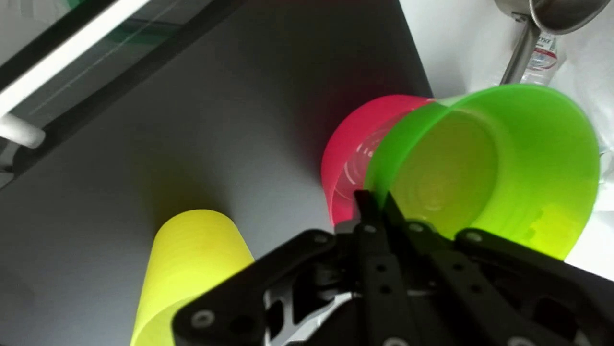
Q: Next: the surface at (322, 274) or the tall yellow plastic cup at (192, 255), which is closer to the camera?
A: surface at (322, 274)
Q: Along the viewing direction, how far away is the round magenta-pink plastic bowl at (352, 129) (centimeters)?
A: 22.8
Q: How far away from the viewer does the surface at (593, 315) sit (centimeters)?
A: 9.0
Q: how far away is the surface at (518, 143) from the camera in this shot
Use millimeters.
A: 202
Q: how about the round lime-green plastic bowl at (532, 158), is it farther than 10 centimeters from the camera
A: Yes
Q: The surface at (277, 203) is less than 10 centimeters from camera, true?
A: No
